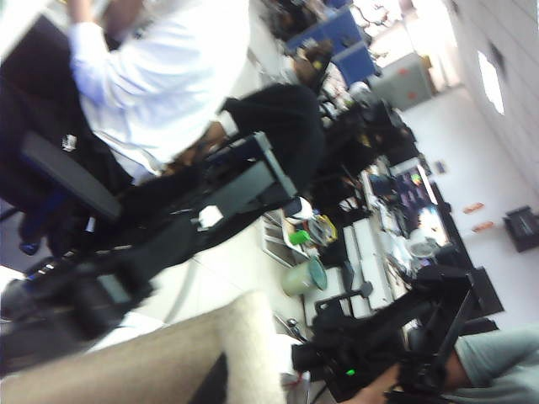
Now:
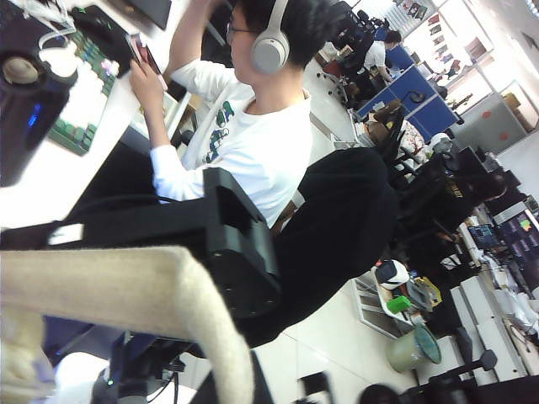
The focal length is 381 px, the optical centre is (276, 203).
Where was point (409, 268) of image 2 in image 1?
[313, 206]
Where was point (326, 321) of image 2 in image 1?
[231, 248]
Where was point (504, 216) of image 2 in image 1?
[398, 168]
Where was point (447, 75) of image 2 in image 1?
[375, 24]
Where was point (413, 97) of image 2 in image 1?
[342, 39]
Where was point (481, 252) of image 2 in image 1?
[375, 198]
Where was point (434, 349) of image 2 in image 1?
[322, 278]
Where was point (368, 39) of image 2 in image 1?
out of view
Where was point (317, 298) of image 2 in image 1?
[235, 226]
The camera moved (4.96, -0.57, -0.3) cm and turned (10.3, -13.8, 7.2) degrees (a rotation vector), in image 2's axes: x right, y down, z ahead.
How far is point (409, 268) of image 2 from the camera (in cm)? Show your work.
In image 1: (313, 206)
Lens distortion: small
With the camera's turn undone = (313, 206) rotated by (-10.3, 13.8, -7.2) degrees = (416, 266)
Parallax in x = 416 - 409 = 7 px, too small to triangulate
Estimated depth ≈ 322.1 cm
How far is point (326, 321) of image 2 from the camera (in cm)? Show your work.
In image 1: (231, 248)
Lens distortion: small
With the camera's turn undone = (231, 248) rotated by (-10.3, 13.8, -7.2) degrees = (334, 320)
Parallax in x = 334 - 326 = 8 px, too small to triangulate
Estimated depth ≈ 230.2 cm
